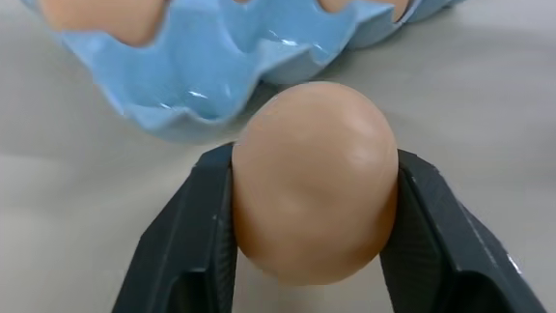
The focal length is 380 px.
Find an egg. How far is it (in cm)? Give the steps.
Pixel: (315, 159)
Edge pixels: (314, 82), (314, 284)
Size in pixels = 284 - 82 = 202 px
Real size ~ 4.3 cm
Distance = focal length * real size / size in pixels = 380 * 4.3 / 202 = 8.1 cm
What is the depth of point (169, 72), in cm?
14.9
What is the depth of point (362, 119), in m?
0.079
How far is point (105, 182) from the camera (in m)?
0.128
